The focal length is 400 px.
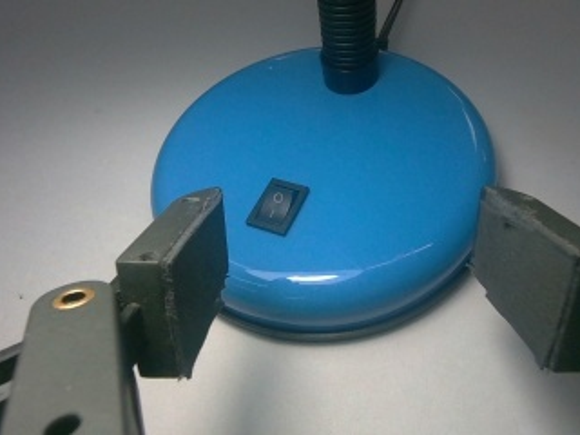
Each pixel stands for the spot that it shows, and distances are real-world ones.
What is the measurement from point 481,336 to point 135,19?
29.3 centimetres

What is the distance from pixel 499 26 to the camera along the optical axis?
21.5 cm

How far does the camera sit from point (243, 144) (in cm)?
15.6

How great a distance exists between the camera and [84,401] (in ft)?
0.16

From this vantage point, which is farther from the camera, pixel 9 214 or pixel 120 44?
pixel 120 44

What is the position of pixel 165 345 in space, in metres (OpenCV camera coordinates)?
(-0.022, 0.023, 0.072)

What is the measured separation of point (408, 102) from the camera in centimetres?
15.6

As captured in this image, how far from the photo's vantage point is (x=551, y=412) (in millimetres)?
110

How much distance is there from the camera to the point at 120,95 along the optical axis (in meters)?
0.23

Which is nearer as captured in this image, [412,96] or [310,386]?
[310,386]

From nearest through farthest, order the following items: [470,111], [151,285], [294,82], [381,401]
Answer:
[151,285]
[381,401]
[470,111]
[294,82]

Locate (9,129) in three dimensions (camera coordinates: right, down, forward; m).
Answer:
(-0.154, -0.049, 0.230)

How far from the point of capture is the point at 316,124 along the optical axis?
0.514ft

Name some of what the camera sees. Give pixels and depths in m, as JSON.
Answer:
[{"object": "lamp", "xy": [328, 182], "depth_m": 0.140}]

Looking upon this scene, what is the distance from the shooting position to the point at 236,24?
259 millimetres

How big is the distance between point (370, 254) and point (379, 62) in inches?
3.74

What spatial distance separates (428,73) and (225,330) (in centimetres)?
13.2
